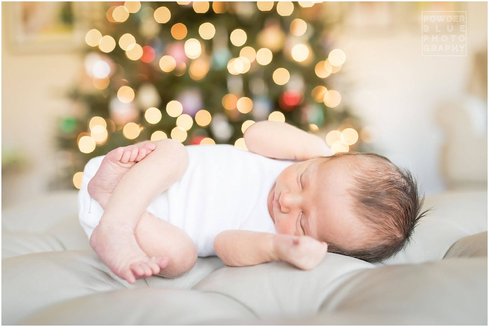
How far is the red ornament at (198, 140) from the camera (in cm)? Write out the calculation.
Endpoints: (189, 144), (206, 137)
Real size ≈ 11.8 cm
Size in pixels = √((206 − 189)² + (144 − 137)²) = 18 px
Focal length ≈ 360 px
Distance from the camera = focal length × real size ÷ size in pixels = 360 × 11.8 ÷ 18 = 236.0 cm
